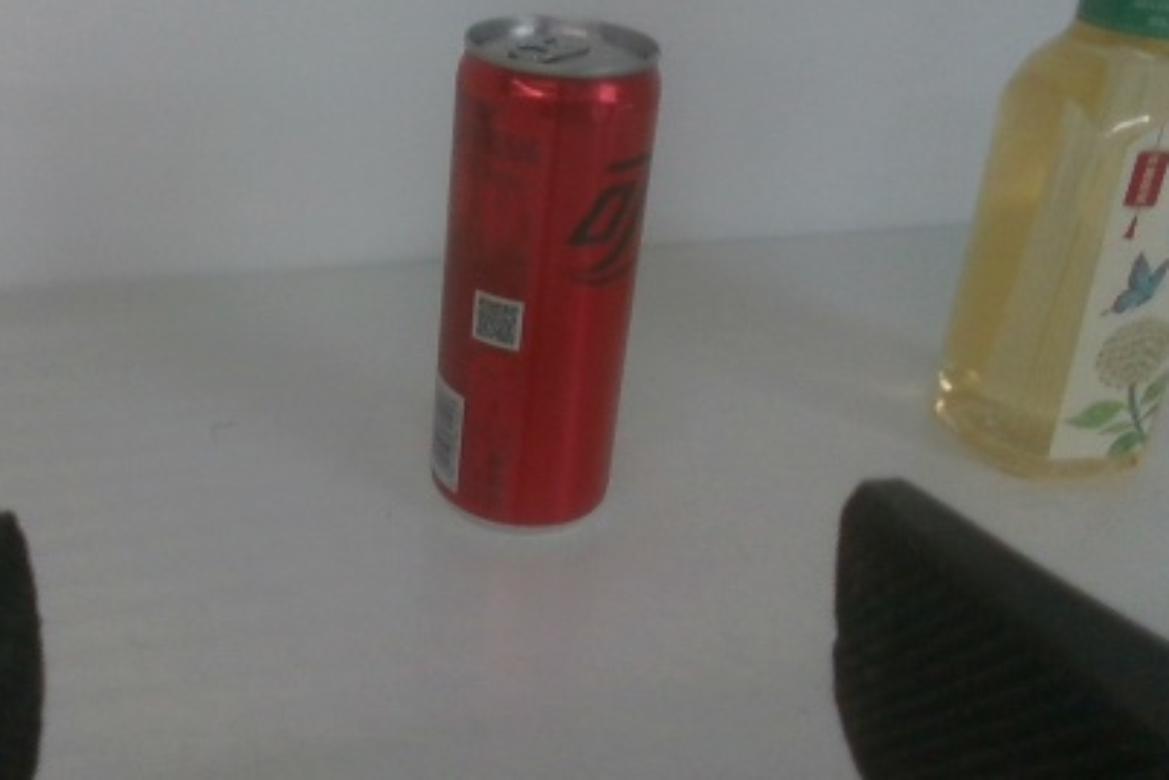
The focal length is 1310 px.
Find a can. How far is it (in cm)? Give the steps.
Location: (543, 274)
Edge pixels: (523, 526), (562, 20)
Size in the image = sqrt((562 - 523)**2 + (526 - 20)**2) = 508 px
True size ~ 15.0 cm
Distance = focal length * true size / size in the image = 1310 * 15.0 / 508 = 38.7 cm
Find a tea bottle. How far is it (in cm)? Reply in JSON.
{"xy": [1112, 204], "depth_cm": 39.4}
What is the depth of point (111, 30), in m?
0.517
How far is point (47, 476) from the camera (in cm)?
41.4
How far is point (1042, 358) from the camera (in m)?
0.422
